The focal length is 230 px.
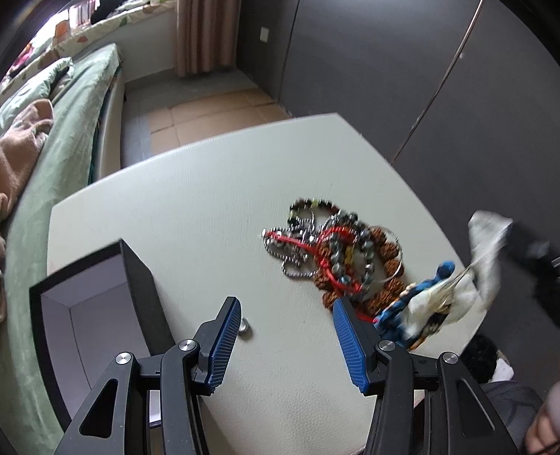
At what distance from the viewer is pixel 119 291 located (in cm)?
15.0

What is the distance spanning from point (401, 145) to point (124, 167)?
1050 mm

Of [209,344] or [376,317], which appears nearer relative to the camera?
[209,344]

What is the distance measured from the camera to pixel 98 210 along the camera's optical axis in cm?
18.8

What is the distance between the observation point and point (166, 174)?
0.222 meters

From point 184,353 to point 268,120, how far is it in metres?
1.118

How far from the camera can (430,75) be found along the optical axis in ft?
1.274

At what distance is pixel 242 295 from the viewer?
17.1 cm

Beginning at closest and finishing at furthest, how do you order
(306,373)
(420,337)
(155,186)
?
(420,337) < (306,373) < (155,186)

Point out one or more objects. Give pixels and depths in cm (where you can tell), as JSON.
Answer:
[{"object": "small silver ring", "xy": [245, 327]}, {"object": "open black box", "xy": [96, 310], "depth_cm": 13.5}, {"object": "white table", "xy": [195, 222], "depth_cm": 19.8}]

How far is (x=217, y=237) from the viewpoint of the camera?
0.194 metres

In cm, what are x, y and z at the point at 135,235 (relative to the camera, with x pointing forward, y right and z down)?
(18.2, -13.6, 0.6)

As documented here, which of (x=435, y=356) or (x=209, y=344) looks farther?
(x=435, y=356)

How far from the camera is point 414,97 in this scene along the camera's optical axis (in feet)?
1.540

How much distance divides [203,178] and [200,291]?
0.119 meters

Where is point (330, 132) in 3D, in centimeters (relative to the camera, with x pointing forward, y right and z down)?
(29.2, 6.9, -13.3)

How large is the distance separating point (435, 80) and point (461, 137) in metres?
0.163

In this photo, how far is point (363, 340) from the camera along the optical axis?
7.4 cm
